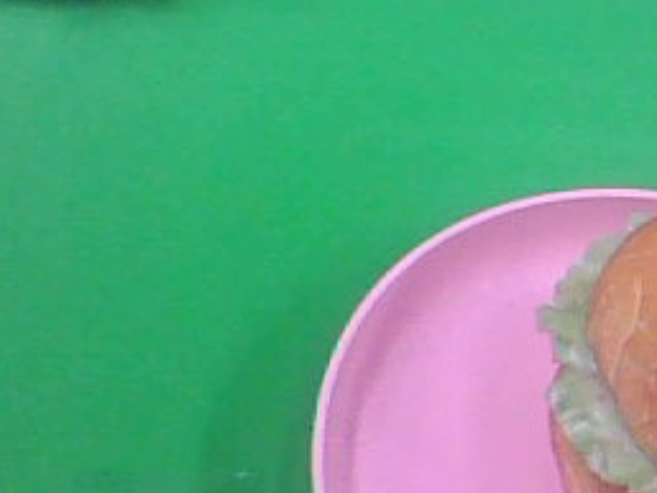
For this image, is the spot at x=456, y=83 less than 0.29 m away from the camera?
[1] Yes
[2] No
[2]
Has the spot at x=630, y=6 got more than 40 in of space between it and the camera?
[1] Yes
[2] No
[2]
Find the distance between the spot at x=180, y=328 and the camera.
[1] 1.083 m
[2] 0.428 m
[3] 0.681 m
[2]
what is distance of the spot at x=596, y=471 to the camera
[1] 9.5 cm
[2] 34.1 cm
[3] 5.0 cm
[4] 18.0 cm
[2]
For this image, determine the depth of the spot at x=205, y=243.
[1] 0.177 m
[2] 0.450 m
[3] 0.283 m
[2]
